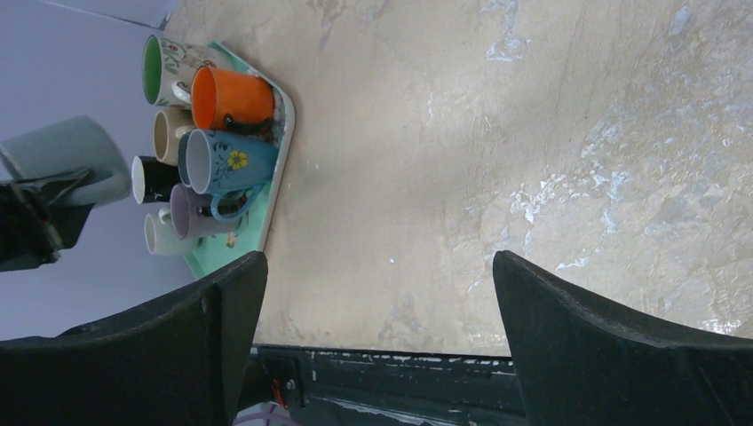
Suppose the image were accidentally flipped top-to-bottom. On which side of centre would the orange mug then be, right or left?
Left
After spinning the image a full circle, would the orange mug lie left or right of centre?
Left
